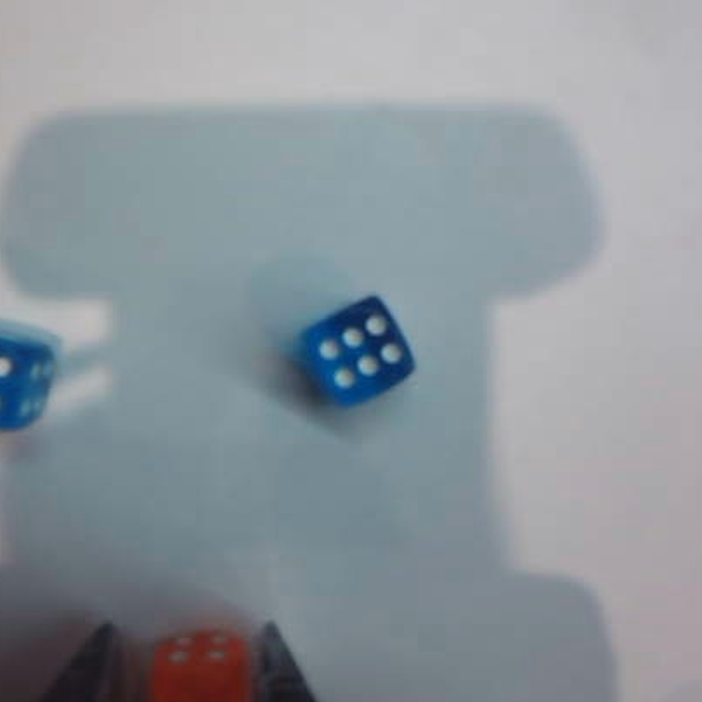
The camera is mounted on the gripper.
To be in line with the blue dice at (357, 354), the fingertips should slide 2.1 cm right.
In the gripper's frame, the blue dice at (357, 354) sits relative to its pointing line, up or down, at 2.6 cm up.
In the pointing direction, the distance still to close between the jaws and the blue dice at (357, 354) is 2.1 cm.
